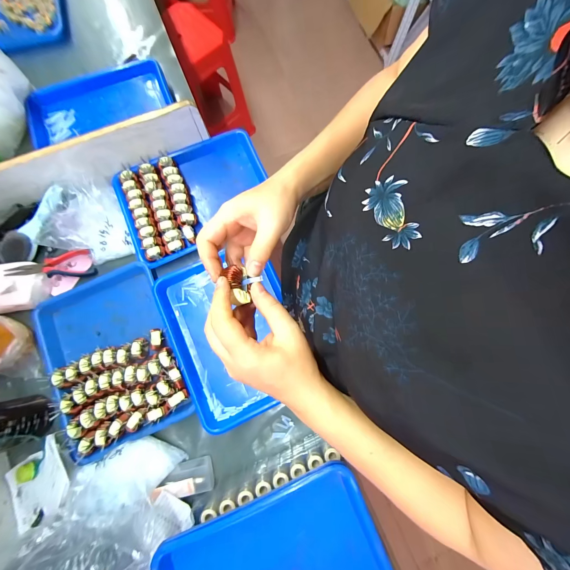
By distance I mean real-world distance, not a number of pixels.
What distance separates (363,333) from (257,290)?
0.350ft

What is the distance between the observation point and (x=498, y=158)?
0.441 ft

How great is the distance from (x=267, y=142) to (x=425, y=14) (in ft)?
3.125

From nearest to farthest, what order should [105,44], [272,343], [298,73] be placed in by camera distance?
[272,343] → [105,44] → [298,73]

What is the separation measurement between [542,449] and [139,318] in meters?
0.612

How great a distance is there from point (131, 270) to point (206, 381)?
28.4cm

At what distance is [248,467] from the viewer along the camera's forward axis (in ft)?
1.626

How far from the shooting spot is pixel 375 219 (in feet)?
0.618

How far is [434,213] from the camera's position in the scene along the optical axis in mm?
163

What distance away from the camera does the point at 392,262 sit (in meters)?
0.182

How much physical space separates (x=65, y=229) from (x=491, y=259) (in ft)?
2.200

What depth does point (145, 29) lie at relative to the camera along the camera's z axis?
0.748m

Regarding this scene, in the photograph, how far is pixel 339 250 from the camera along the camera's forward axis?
219mm

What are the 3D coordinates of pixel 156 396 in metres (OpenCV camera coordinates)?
(-0.241, 0.210, 0.496)

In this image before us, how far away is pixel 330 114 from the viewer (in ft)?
5.888

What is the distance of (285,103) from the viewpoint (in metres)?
1.650

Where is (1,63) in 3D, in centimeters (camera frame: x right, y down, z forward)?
(-58.9, -46.0, 54.9)

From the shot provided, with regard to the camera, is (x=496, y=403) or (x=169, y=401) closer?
(x=496, y=403)

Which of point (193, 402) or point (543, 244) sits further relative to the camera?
point (193, 402)

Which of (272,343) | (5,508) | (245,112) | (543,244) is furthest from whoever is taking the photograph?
(245,112)

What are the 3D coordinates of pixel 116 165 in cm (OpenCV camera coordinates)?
(-37.5, -26.6, 58.9)

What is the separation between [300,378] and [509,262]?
0.566ft

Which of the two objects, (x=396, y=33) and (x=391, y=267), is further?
(x=396, y=33)
